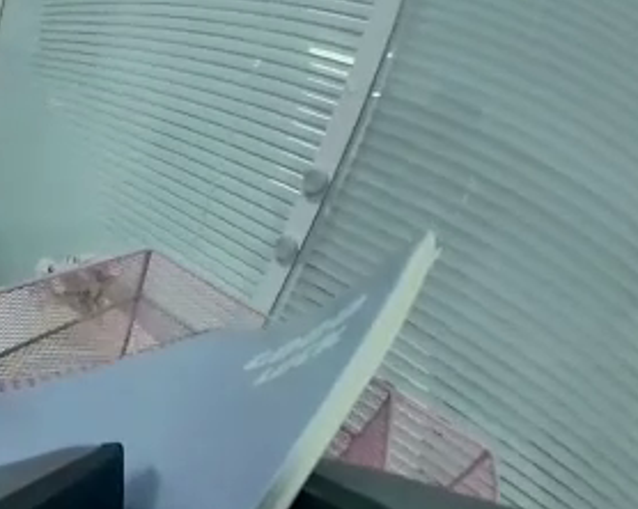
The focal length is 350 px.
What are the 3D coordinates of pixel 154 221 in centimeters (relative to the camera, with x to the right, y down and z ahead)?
(-28.3, -6.3, 56.2)

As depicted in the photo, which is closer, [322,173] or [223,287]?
[322,173]

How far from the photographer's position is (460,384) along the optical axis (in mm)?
463

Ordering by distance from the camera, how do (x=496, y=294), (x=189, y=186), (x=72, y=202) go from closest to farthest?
(x=496, y=294), (x=189, y=186), (x=72, y=202)

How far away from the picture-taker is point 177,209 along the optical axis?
547 millimetres

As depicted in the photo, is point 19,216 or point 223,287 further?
point 19,216

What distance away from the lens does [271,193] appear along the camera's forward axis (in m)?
0.50

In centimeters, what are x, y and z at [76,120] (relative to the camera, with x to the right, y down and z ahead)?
(-48.3, -30.1, 58.5)

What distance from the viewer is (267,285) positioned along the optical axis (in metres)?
0.51

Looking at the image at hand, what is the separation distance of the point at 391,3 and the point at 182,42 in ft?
1.08

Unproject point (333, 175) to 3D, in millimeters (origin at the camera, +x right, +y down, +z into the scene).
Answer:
(22, -104, 472)

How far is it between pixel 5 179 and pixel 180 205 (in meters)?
0.63

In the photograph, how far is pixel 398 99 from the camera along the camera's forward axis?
0.45 m

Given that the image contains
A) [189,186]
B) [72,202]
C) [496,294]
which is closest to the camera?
[496,294]

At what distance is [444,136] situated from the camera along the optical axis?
440 mm

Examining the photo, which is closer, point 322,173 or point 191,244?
point 322,173

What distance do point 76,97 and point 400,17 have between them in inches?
24.56

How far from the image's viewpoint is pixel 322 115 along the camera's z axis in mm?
470

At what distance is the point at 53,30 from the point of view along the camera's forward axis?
0.57 metres

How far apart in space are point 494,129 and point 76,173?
0.73m

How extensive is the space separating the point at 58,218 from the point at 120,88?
13.30 inches

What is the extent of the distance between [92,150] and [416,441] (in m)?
0.77

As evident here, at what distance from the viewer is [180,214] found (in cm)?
54.7
